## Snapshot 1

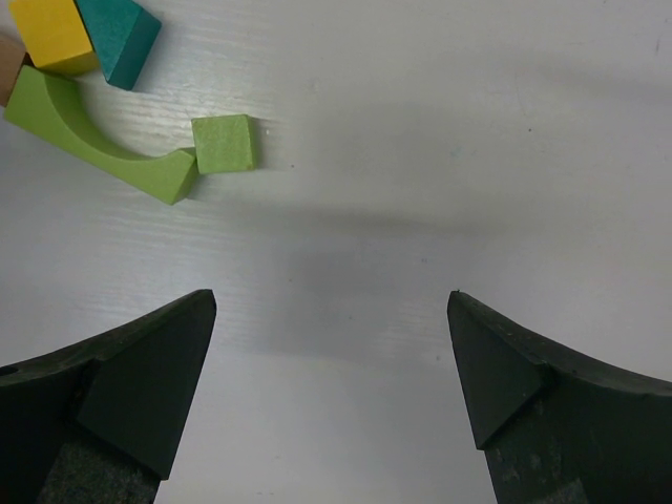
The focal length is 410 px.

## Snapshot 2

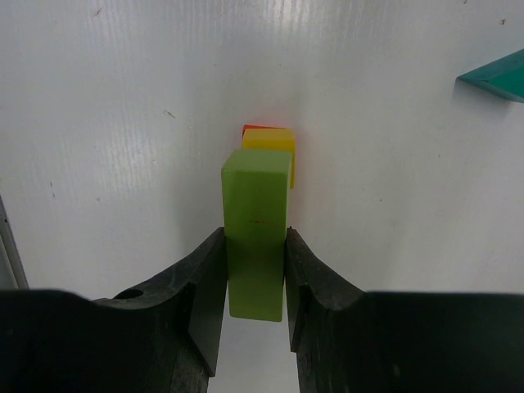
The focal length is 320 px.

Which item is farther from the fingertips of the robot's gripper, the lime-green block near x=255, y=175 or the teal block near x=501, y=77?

teal block

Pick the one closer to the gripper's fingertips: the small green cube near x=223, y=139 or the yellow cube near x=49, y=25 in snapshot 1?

small green cube

